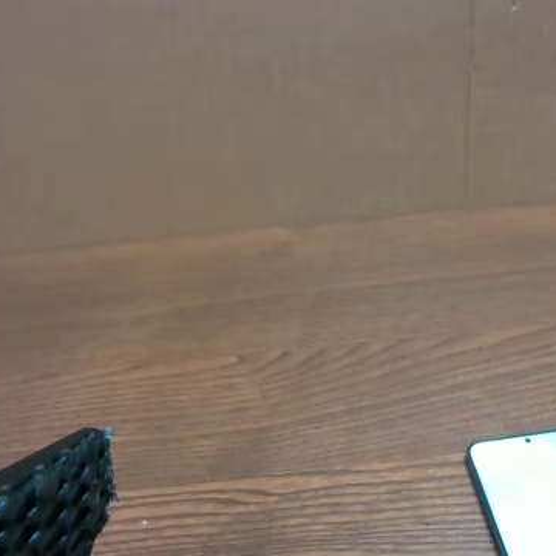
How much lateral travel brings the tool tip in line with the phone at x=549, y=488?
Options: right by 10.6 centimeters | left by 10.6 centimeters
right by 10.6 centimeters
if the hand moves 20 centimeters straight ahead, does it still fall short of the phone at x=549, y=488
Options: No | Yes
No
